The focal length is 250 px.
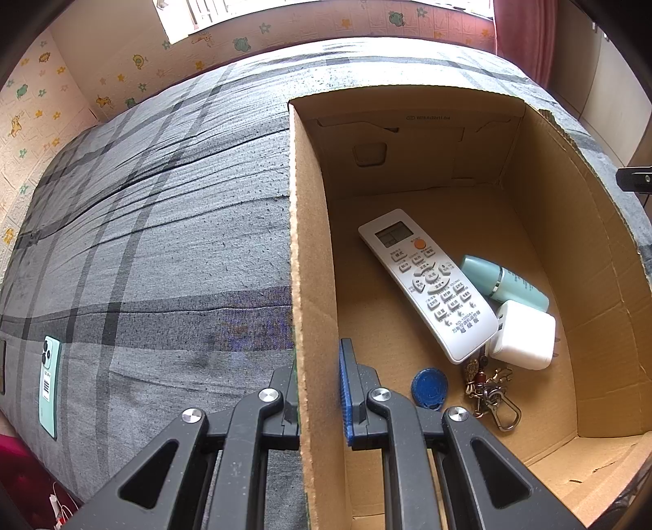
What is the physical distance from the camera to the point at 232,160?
30.4cm

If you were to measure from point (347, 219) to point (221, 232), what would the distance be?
13.2cm

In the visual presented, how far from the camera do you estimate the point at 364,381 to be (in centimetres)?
9.1

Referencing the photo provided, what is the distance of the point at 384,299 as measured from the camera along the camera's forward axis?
190 millimetres

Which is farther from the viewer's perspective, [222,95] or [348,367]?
[222,95]

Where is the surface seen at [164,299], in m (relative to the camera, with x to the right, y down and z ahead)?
(-0.161, 0.018, 0.222)

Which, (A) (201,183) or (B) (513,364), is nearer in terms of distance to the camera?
(B) (513,364)

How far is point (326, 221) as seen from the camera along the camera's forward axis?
0.454 feet

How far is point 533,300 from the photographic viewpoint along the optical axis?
0.473ft

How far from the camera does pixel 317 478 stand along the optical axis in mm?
60

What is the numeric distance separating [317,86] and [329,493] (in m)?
0.541

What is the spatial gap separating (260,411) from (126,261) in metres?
0.309

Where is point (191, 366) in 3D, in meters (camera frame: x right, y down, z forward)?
(-0.111, 0.072, 0.186)

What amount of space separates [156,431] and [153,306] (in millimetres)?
128

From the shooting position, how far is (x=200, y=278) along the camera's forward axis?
22.5 centimetres

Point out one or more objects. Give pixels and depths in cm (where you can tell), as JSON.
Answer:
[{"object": "blue key fob", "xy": [430, 387], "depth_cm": 15.3}, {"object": "cardboard box", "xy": [314, 253], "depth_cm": 10.6}, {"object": "white remote", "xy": [428, 281], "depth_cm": 16.8}, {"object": "teal bottle", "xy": [505, 281], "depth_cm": 15.2}, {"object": "white charger", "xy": [524, 334], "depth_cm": 13.1}, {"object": "mint-green phone", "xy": [49, 379]}]

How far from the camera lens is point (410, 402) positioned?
2.93 inches

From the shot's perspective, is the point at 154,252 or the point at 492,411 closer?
the point at 492,411
